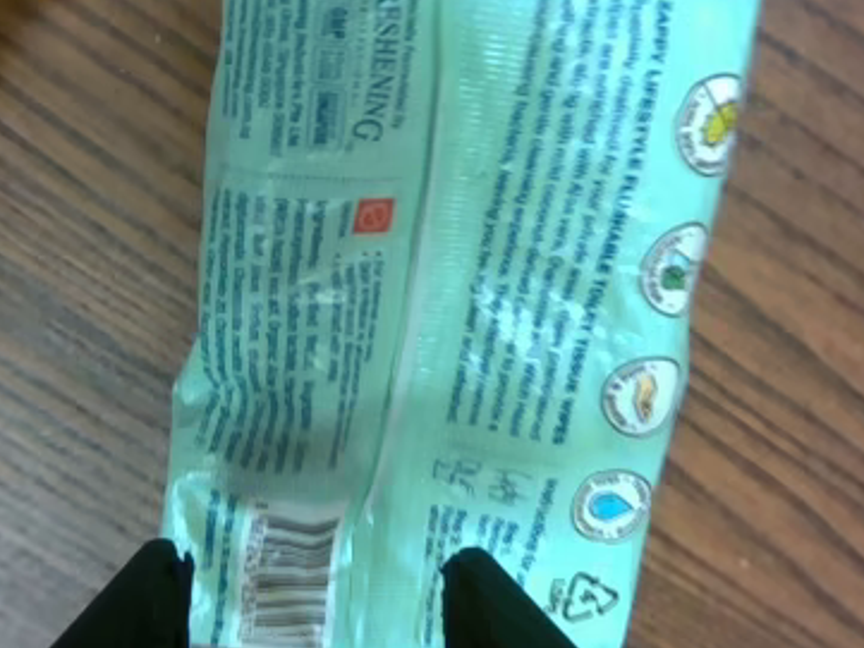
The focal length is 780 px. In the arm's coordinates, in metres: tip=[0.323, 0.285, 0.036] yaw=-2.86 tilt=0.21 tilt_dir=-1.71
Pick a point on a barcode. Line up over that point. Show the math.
Barcode: pixel (288, 558)
Where the gripper would land: (325, 507)
Offset right in the image ≈ -0.006 m
Offset up in the image ≈ -0.009 m
Image right, in the arm's axes = (cos(yaw), sin(yaw)) = (cos(-2.86), sin(-2.86)) = (-0.961, -0.278)
Image up, in the arm's axes = (-sin(yaw), cos(yaw)) = (0.278, -0.961)
Move = offset right * image right + offset up * image up = -0.006 * (-0.961, -0.278) + (-0.009) * (0.278, -0.961) = (0.003, 0.010) m
Target = tip + move = (0.323, 0.285) + (0.003, 0.010) = (0.326, 0.295) m
Distance to move = sqrt(0.003^2 + 0.010^2) = 0.010 m
Already lined up (within 0.02 m)? 0.010 < 0.02, so yes
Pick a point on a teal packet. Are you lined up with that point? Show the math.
Teal packet: pixel (484, 63)
Where the gripper would land: (325, 507)
Offset right in the image ≈ 0.018 m
Offset up in the image ≈ 0.061 m
Image right, in the arm's axes = (cos(yaw), sin(yaw)) = (cos(-2.86), sin(-2.86)) = (-0.961, -0.278)
Image up, in the arm's axes = (-sin(yaw), cos(yaw)) = (0.278, -0.961)
Move = offset right * image right + offset up * image up = 0.018 * (-0.961, -0.278) + 0.061 * (0.278, -0.961) = (0.000, -0.064) m
Target = tip + move = (0.323, 0.285) + (0.000, -0.064) = (0.323, 0.221) m
Distance to move = sqrt(0.000^2 + (-0.064)^2) = 0.064 m
Lined up (within 0.02 m)? 0.064 >= 0.02, so no
